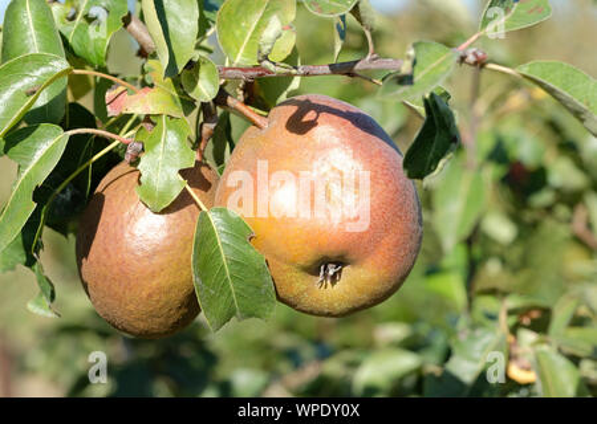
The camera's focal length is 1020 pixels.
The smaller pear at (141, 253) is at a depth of 35.8 cm.
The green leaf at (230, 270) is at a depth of 35.1 cm.
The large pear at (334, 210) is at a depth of 34.3 cm.
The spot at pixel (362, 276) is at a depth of 36.1 cm.
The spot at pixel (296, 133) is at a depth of 35.4 cm.
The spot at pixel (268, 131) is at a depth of 36.0 cm.
